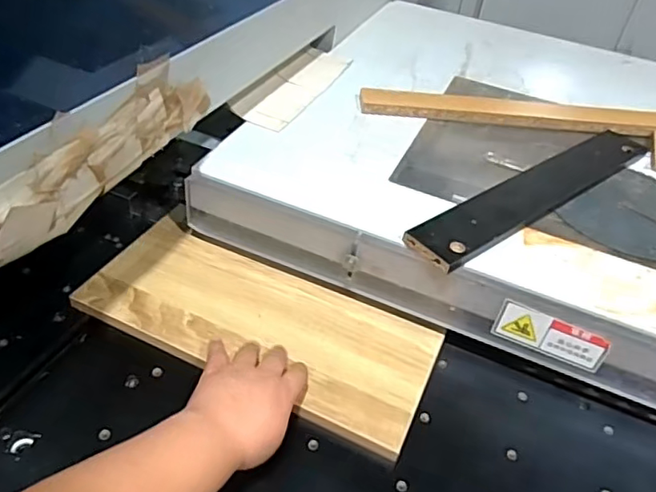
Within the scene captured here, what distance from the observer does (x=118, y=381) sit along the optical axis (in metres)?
0.535

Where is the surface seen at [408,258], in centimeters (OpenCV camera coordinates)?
(7.9, 1.2, 56.9)

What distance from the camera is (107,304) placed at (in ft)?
1.934

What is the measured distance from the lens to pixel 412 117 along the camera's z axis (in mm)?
760

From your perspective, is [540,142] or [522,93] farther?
[522,93]

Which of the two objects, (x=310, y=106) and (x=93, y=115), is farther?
(x=310, y=106)

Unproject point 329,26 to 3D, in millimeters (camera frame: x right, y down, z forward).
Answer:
(2, -341, 888)

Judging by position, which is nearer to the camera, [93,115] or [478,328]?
[93,115]

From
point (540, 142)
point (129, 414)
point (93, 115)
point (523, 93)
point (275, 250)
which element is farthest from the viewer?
point (523, 93)

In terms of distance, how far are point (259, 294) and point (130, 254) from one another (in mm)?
162

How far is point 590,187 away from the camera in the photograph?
669 mm

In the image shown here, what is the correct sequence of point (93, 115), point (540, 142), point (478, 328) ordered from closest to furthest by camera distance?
1. point (93, 115)
2. point (478, 328)
3. point (540, 142)

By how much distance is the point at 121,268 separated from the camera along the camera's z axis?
632 millimetres

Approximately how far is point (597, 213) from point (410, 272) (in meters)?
0.233

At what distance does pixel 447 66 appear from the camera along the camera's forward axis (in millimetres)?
906

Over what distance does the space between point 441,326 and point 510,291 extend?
0.299 ft

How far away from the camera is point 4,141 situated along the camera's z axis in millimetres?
387

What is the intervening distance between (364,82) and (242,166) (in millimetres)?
285

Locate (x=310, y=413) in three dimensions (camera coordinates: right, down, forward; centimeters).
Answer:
(-1.6, 15.2, 51.9)

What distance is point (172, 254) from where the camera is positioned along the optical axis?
25.82 inches

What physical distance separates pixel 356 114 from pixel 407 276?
0.275 metres

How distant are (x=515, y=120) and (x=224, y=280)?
1.461 ft

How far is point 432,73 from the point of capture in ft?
2.904
